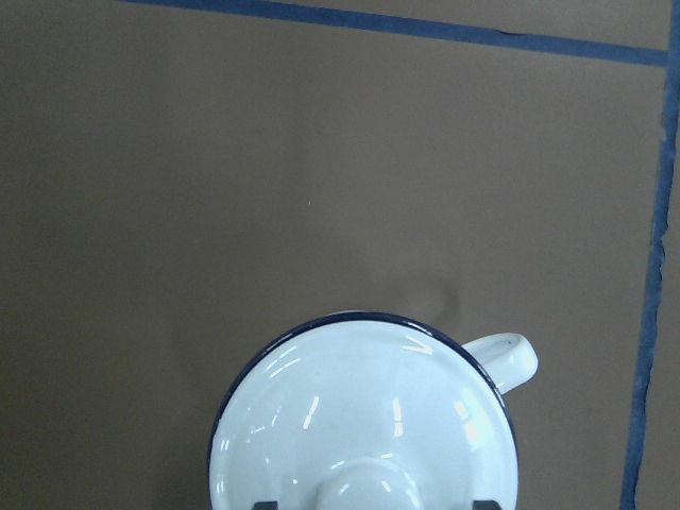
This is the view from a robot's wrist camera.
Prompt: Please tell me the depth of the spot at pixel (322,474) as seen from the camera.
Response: From the lens, the spot at pixel (322,474) is about 171 mm away.

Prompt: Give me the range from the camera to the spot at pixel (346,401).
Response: The range from the camera to the spot at pixel (346,401) is 175 mm.

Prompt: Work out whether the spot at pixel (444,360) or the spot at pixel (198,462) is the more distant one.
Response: When the spot at pixel (444,360) and the spot at pixel (198,462) are compared by camera distance, the farther is the spot at pixel (198,462).

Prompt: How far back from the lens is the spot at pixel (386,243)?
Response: The spot at pixel (386,243) appears at a camera distance of 285 mm.

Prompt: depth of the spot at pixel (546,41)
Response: Measured from the camera, the spot at pixel (546,41) is 289 mm away.

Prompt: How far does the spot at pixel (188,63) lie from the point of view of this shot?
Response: Judging by eye, the spot at pixel (188,63) is 288 mm from the camera.

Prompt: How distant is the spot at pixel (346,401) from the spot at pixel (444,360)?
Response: The segment joining the spot at pixel (444,360) and the spot at pixel (346,401) has a length of 38 mm.

